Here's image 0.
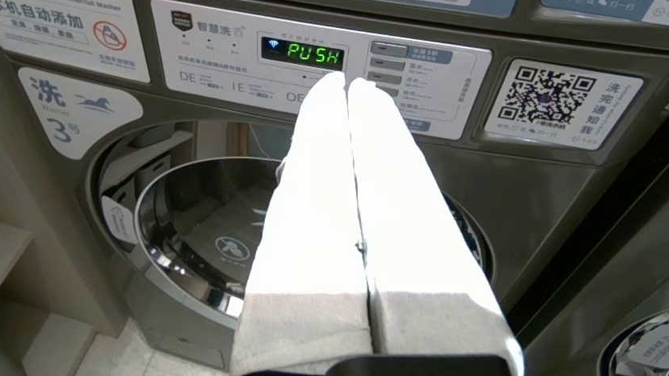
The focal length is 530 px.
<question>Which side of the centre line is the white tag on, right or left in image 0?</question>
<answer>right</answer>
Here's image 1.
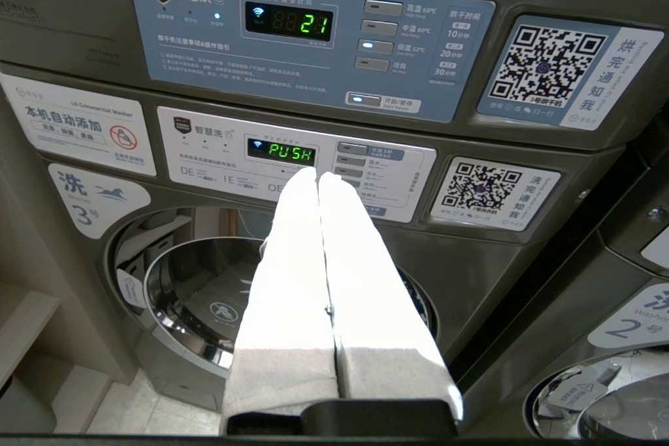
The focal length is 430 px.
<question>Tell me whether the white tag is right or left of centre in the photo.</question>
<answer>right</answer>
